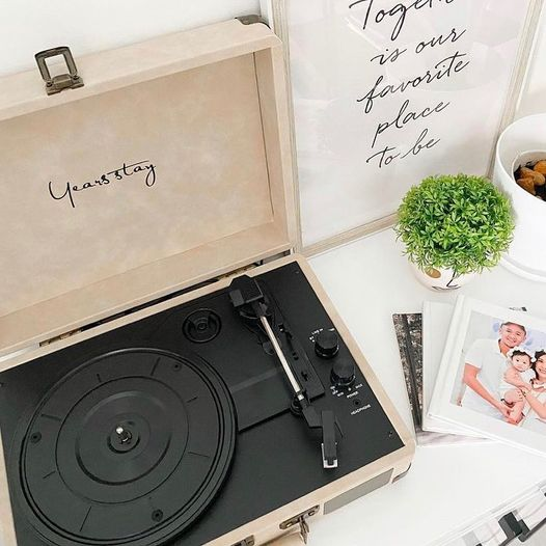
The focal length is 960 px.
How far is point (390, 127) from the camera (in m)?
1.01
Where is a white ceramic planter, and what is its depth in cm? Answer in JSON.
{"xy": [440, 278], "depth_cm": 101.8}
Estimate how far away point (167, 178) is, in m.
0.95
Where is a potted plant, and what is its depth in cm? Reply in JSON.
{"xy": [454, 228], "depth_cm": 96.5}
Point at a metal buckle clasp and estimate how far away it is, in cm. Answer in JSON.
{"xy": [61, 78], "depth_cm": 80.1}
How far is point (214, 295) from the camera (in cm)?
98.1
